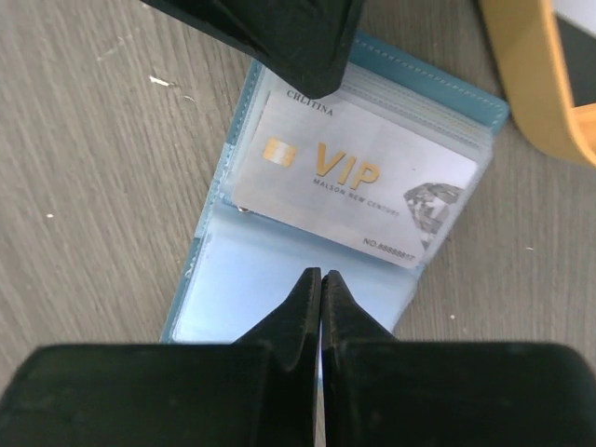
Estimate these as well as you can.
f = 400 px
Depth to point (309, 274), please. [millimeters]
136 millimeters
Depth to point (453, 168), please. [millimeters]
154 millimeters
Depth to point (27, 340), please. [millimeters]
190 millimeters
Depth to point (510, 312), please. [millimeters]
203 millimeters
